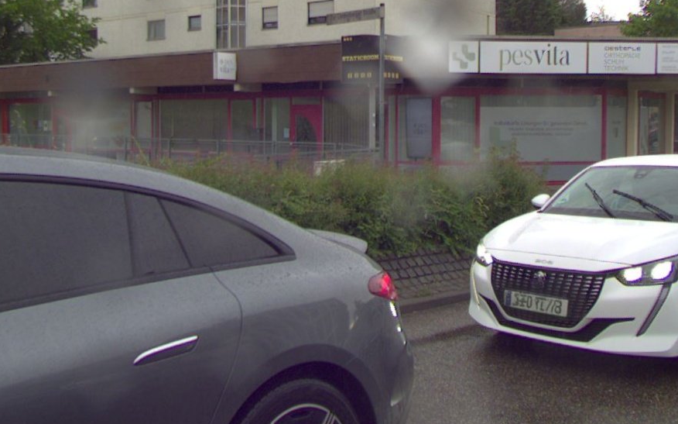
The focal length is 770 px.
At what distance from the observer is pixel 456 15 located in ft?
156

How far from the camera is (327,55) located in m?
22.0

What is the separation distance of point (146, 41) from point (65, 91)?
2065 cm

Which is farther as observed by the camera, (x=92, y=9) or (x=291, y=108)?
(x=92, y=9)

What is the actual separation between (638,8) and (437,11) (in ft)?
42.9

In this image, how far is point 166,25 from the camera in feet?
160

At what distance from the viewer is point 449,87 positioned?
21.5 metres

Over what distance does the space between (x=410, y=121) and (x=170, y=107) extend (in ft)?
32.9

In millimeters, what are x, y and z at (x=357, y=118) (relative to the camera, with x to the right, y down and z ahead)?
(555, -2729, 23331)

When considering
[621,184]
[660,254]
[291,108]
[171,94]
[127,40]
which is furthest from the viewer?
[127,40]

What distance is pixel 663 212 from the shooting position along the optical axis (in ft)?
19.3

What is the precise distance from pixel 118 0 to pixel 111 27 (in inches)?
73.7

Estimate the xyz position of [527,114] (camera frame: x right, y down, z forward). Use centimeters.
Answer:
(531, -267, 2203)

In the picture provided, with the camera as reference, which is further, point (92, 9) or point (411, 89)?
point (92, 9)

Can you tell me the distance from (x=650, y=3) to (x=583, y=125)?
26309mm

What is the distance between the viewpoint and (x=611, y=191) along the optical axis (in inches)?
295

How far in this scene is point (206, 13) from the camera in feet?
154

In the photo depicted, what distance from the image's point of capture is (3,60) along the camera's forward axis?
126 ft

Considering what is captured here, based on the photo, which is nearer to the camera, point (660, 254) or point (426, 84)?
point (660, 254)

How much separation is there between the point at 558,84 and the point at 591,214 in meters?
17.0

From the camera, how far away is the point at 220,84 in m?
26.2

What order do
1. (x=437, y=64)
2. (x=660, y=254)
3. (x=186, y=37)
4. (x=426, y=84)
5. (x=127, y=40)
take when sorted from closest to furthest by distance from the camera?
(x=660, y=254) < (x=437, y=64) < (x=426, y=84) < (x=186, y=37) < (x=127, y=40)

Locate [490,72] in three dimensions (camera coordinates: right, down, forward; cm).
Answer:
(399, -358, 2052)
